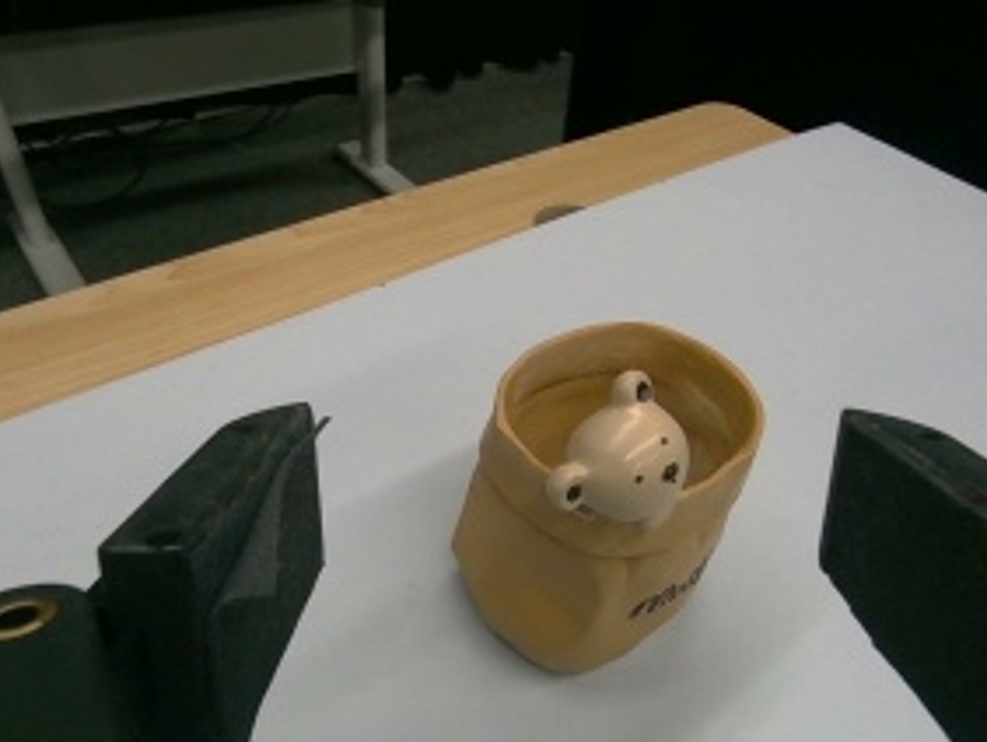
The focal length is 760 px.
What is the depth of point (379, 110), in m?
1.681
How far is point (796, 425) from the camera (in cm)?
32.5
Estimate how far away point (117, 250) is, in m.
1.534
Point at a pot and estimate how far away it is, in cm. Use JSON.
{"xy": [603, 491], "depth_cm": 16.8}
